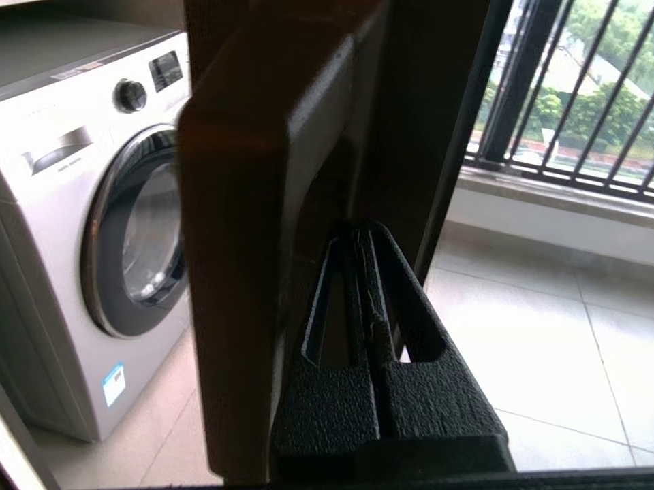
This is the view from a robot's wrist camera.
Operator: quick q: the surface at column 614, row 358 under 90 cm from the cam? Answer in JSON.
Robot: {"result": false}
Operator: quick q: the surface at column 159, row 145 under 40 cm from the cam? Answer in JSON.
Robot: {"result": false}
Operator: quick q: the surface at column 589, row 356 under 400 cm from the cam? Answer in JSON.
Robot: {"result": true}
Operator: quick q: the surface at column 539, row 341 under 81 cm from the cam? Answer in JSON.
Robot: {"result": false}
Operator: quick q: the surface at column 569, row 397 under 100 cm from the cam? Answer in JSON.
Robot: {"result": false}
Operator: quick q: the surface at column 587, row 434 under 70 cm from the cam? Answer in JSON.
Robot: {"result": false}
